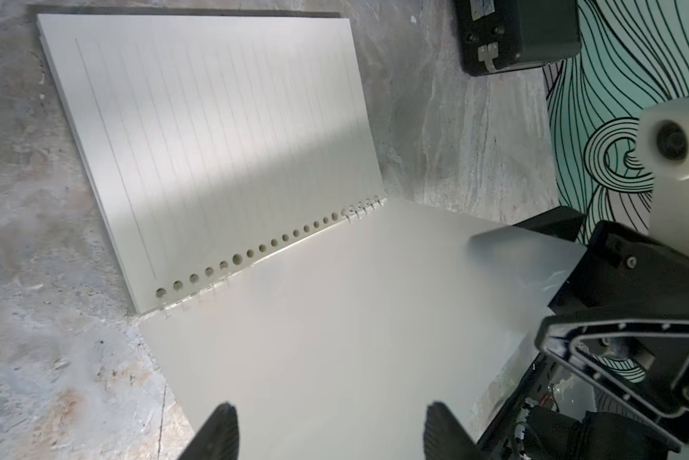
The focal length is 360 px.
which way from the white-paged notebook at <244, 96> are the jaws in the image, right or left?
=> right
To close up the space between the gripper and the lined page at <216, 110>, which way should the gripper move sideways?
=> left
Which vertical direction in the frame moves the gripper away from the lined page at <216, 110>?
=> down
